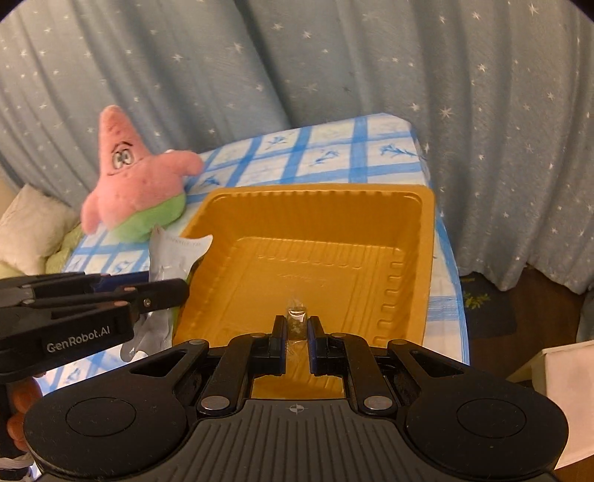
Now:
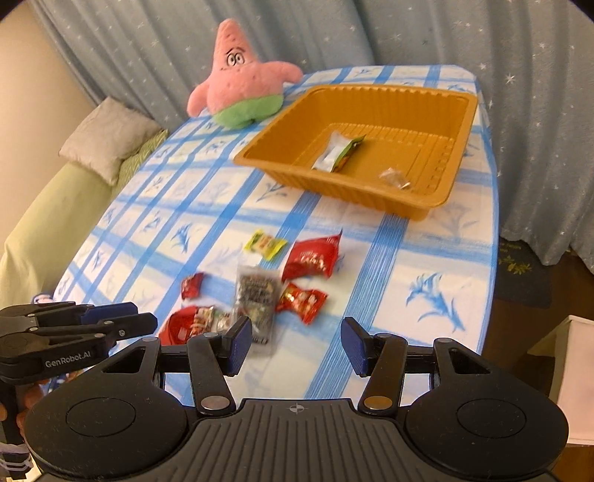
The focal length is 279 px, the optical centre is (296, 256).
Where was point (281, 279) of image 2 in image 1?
out of view
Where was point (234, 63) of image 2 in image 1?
[121, 164]
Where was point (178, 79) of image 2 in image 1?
[86, 165]
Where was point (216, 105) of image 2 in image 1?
[110, 221]
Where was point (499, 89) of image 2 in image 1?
[435, 127]
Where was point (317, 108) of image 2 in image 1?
[219, 222]
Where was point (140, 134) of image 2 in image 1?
[60, 225]
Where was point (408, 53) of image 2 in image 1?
[327, 105]
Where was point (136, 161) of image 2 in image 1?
[58, 261]
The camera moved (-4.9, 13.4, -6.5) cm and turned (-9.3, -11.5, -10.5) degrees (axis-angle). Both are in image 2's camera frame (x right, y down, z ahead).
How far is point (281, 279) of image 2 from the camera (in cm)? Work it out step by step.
Match in image 1: out of view, so can't triangulate
Estimated depth ≈ 28.2 cm
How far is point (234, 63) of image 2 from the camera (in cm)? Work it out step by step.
Match in image 1: (121, 164)
Lens distortion: too large to triangulate
Estimated depth ≈ 46.3 cm
